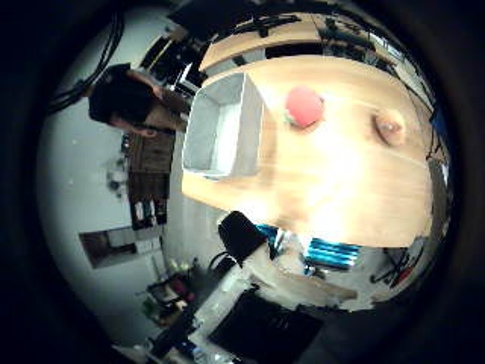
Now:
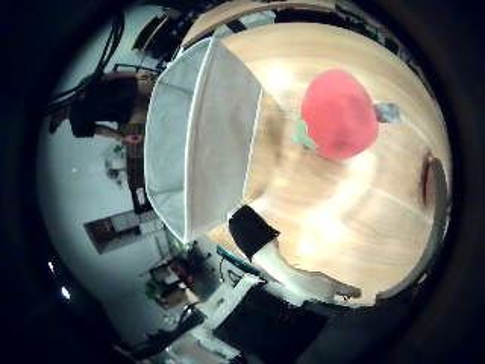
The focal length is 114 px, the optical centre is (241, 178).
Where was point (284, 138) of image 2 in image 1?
[280, 124]
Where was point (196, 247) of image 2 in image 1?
[196, 265]
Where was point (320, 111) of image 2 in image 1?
[294, 104]
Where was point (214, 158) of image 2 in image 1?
[248, 126]
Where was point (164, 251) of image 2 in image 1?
[161, 271]
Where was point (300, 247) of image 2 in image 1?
[304, 189]
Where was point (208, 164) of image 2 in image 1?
[246, 127]
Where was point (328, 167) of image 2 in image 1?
[306, 134]
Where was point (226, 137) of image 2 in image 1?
[252, 119]
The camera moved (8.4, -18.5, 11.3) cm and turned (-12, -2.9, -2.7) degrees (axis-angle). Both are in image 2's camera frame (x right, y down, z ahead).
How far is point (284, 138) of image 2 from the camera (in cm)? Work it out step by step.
Match in image 1: (280, 124)
Lens distortion: too large to triangulate
Estimated depth ≈ 21.2 cm
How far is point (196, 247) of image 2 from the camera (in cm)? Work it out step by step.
Match in image 1: (196, 265)
Lens distortion: too large to triangulate
Estimated depth ≈ 197.3 cm
